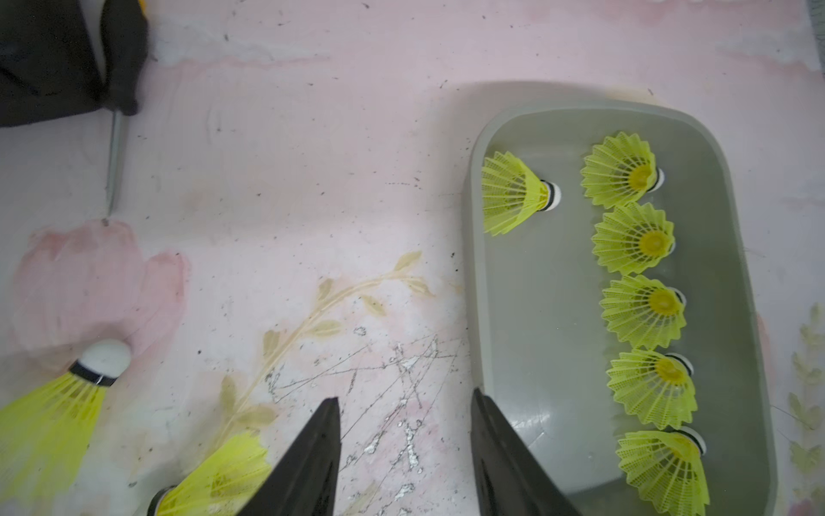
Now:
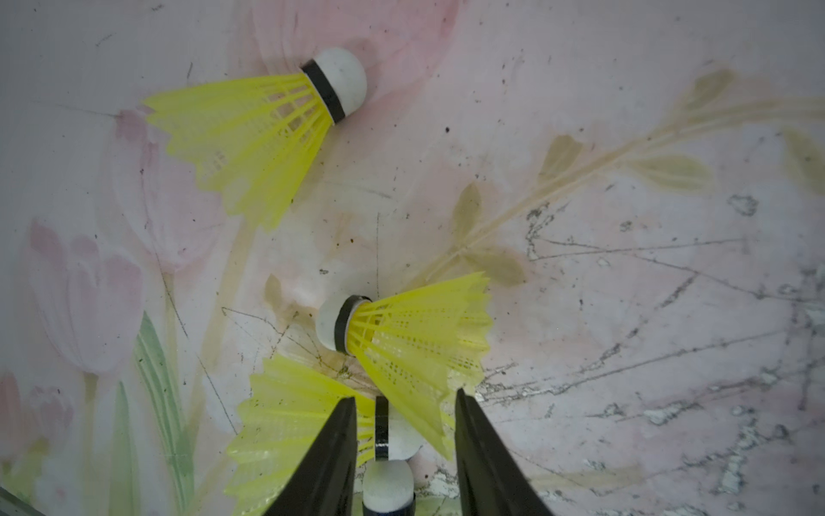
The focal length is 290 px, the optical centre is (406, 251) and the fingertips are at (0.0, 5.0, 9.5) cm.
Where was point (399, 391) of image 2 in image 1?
out of view
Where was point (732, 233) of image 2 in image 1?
[361, 345]
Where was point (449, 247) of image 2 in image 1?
[224, 419]
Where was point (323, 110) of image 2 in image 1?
[95, 388]
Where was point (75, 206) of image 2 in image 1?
out of view
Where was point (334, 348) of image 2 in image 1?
out of view
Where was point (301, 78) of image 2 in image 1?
[70, 378]
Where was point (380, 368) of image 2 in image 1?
out of view
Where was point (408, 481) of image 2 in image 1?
out of view
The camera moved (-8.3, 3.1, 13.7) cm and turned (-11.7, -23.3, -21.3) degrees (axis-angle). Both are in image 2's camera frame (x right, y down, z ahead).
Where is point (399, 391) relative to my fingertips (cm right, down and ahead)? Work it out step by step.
Match in image 1: out of view, so can't triangulate
Depth by eye ~ 11.9 cm
Right of the camera ~ -0.3 cm
Down from the camera ~ 5.4 cm
From the fingertips = (right, down, depth) - fingertips = (-0.3, 5.4, 11.9) - (0.0, 5.0, 9.5) = (-0.3, 0.4, 2.4) cm
Between the fingers? no
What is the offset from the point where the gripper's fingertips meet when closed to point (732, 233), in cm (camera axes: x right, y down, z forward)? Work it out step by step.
Match in image 1: (361, 345)
Lens distortion: small
Corrected for the turn = (361, 345) rotated by (11.7, 23.3, 21.3) degrees = (458, 283)
Shift in x = 458 - 732 = -274 px
Pixels from centre = 458 - 406 = 52 px
Depth = (focal length * move right - pixels from centre * move ahead) / shift = (290 * (-8.3) - 52 * 13.7) / (-274) = (-2407 - 712.4) / (-274) = -3119.4 / (-274) = 11.4 cm
Right of the camera = (x - centre x) * depth / focal length = (732 - 406) * 11.4 / 290 = 12.8 cm
Down from the camera = (y - centre y) * depth / focal length = (233 - 251) * 11.4 / 290 = -0.7 cm
From the fingertips = (right, down, depth) - fingertips = (12.8, -0.7, 11.4) - (0.0, 5.0, 9.5) = (12.8, -5.7, 1.9) cm
Between the fingers? no
